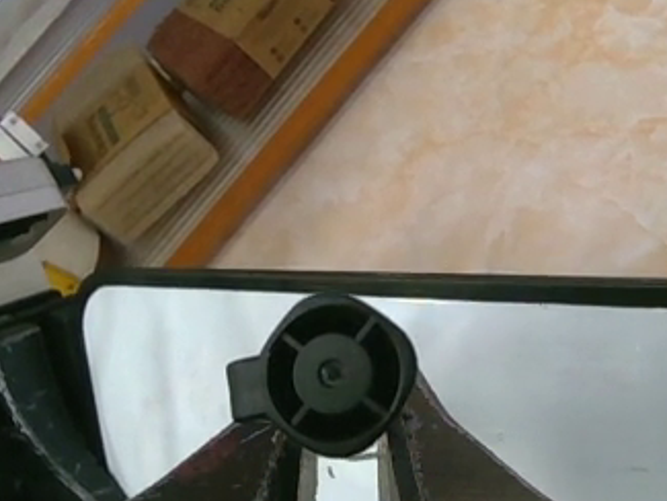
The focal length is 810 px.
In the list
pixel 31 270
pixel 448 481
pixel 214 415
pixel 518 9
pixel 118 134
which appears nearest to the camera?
pixel 448 481

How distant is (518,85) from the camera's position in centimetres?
51.5

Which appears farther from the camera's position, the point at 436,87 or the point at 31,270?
the point at 436,87

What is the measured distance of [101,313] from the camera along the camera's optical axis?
29.4cm

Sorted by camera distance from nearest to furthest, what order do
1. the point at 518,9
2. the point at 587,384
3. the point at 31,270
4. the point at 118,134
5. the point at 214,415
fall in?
the point at 587,384 → the point at 214,415 → the point at 31,270 → the point at 518,9 → the point at 118,134

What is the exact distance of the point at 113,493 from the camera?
0.303 meters

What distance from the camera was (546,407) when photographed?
7.71 inches

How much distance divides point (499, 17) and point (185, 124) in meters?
0.236

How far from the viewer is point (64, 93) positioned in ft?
2.203

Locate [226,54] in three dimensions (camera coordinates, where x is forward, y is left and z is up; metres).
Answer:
(0.592, 0.077, 0.143)

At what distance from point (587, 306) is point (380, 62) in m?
0.442

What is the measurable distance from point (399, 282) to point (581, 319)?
51mm

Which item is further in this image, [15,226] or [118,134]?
[118,134]

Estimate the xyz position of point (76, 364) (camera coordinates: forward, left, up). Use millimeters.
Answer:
(308, 97, -43)

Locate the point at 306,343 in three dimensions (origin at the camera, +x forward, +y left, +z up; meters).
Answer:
(0.102, 0.003, -0.012)

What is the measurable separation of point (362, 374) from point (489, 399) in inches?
4.53

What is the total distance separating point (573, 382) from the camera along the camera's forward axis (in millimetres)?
190

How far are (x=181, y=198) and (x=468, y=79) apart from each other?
23.2 centimetres

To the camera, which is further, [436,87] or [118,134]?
[118,134]

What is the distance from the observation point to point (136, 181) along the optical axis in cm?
59.1

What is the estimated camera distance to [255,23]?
0.593 m

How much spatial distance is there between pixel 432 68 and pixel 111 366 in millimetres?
354

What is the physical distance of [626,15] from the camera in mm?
495
